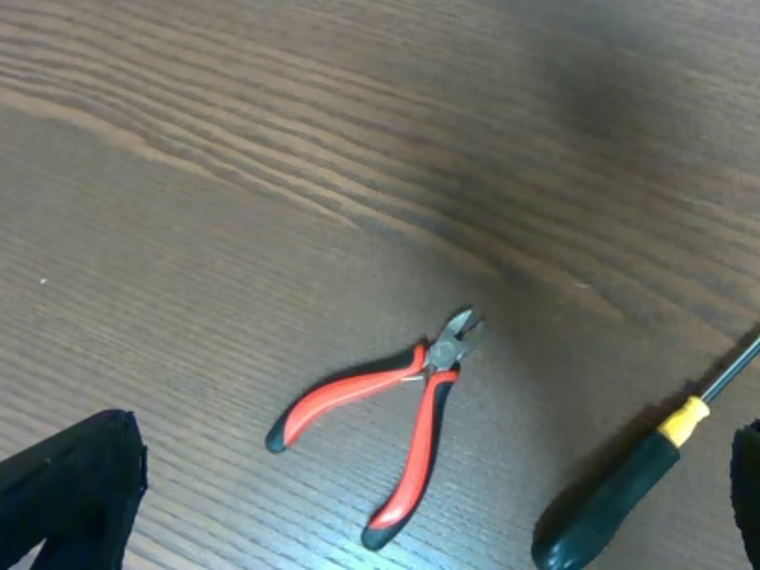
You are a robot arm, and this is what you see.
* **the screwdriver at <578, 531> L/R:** right
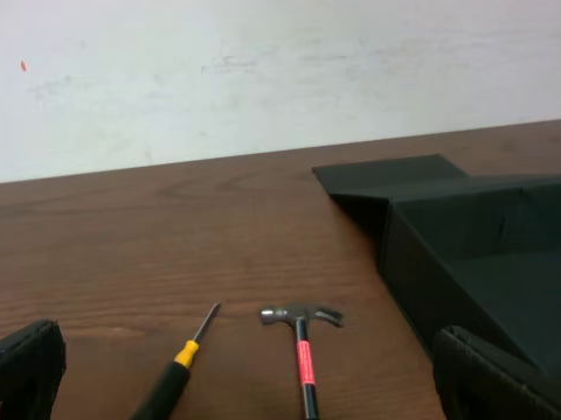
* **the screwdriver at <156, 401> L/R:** left
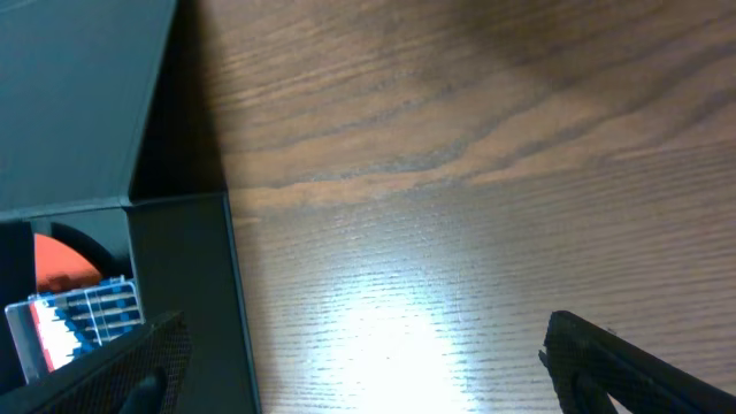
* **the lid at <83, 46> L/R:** left
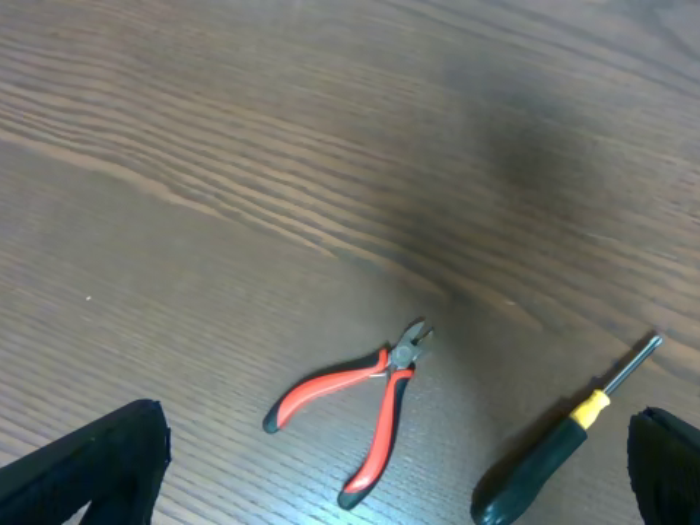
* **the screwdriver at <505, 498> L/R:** right
